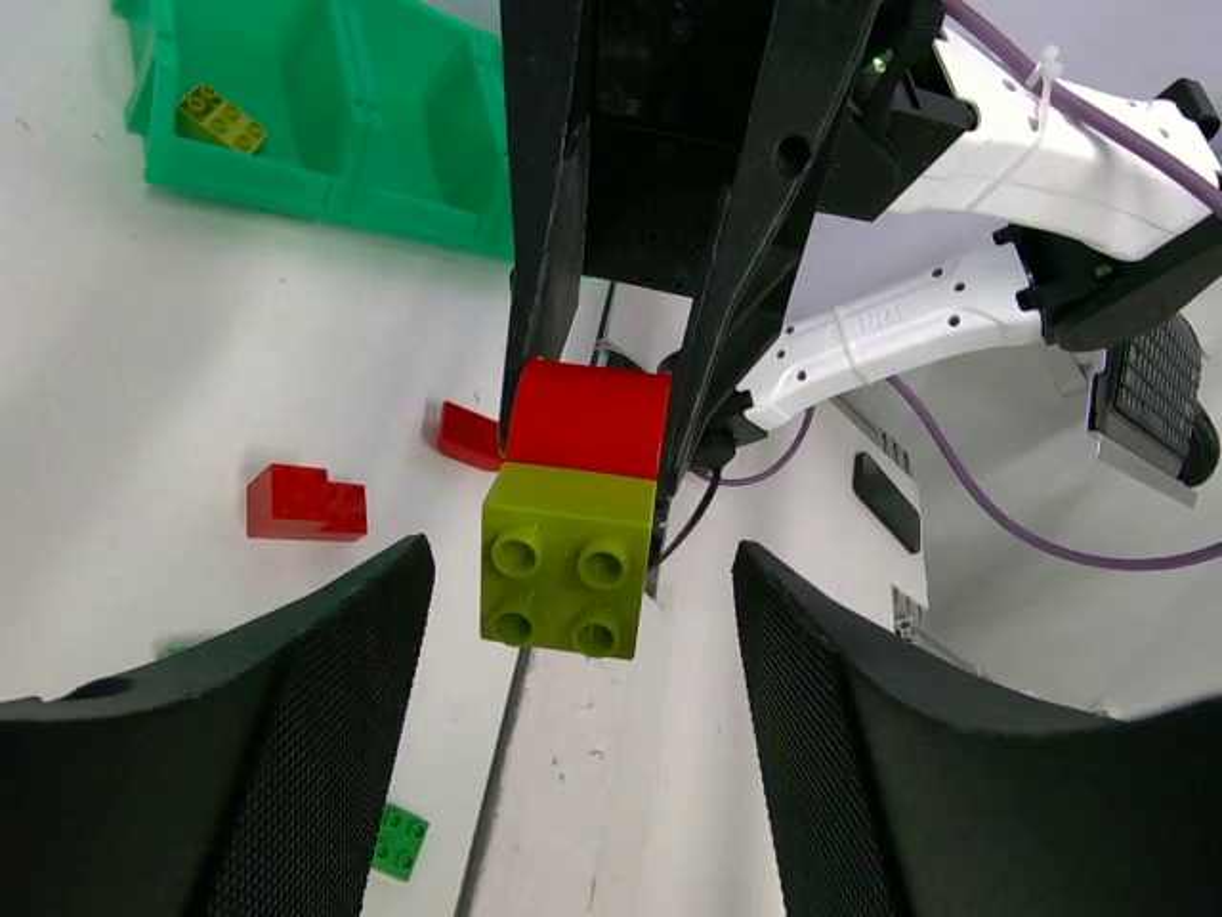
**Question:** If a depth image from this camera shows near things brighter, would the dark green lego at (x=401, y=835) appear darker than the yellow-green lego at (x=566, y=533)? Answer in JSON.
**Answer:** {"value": "yes"}

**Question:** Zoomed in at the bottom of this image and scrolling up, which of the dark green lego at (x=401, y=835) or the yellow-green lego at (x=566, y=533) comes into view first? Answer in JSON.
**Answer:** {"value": "the dark green lego"}

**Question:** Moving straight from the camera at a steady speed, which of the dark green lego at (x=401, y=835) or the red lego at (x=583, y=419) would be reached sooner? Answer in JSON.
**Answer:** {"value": "the red lego"}

